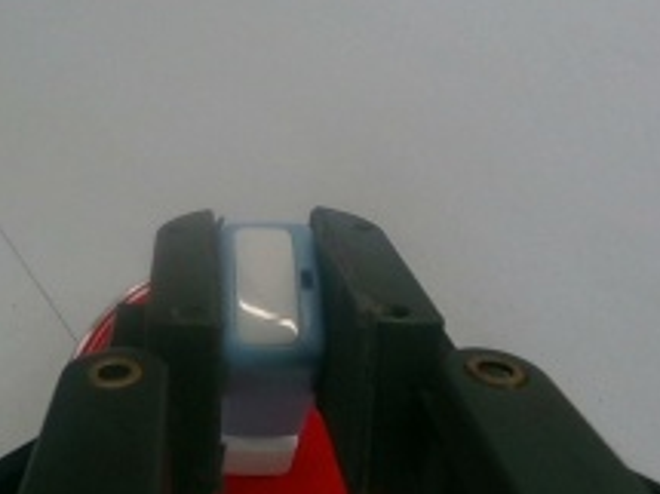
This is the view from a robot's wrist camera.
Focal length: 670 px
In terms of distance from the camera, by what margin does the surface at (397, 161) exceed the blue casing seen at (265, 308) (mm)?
~111 mm
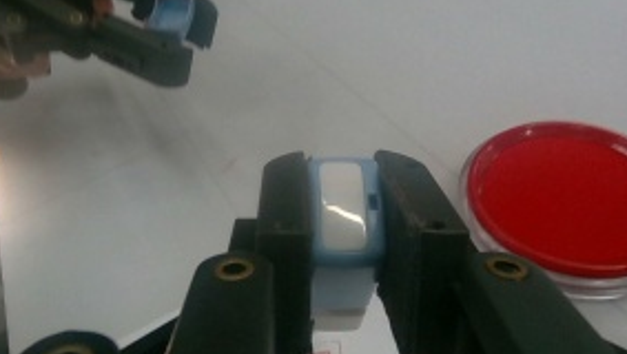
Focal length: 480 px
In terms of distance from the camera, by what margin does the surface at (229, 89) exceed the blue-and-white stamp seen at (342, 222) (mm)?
~204 mm
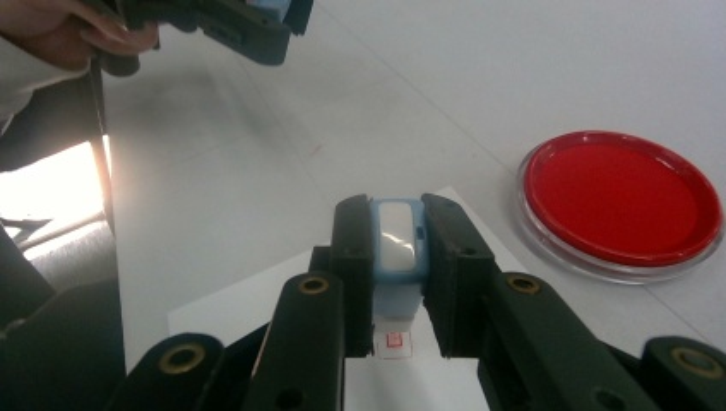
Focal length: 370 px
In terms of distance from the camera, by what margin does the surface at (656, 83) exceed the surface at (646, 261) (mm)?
~86 mm
